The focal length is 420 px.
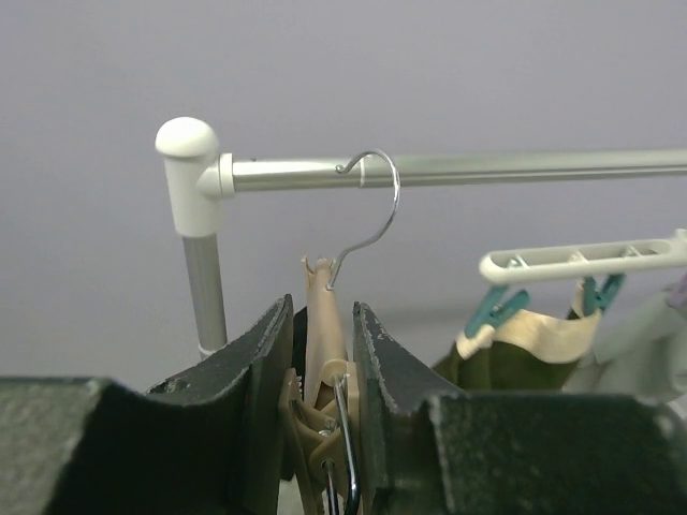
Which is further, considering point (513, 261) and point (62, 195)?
point (62, 195)

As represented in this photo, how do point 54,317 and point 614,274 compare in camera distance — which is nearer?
point 614,274

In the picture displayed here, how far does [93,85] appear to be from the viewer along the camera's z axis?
379 mm

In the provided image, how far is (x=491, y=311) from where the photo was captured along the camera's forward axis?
0.325m

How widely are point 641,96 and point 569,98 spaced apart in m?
0.103

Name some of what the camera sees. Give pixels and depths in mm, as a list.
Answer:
- rail (537, 167): 262 mm

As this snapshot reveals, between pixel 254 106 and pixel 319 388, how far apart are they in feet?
1.160

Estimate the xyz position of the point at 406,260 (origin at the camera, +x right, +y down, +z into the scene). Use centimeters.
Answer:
(8.6, 0.0, 56.6)

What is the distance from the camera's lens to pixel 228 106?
413 mm

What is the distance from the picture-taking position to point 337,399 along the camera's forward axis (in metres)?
0.126

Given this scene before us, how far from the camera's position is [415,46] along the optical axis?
42.0cm

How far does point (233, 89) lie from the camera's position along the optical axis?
0.406 meters

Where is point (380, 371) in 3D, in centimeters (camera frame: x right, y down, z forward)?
(0.8, 2.2, 8.4)

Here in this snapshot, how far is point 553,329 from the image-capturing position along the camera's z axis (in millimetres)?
382

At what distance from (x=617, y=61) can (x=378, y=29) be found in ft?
0.953

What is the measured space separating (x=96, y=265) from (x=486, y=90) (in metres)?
0.477

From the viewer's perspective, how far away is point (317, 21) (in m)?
0.392

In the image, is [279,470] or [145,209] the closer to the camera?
[279,470]
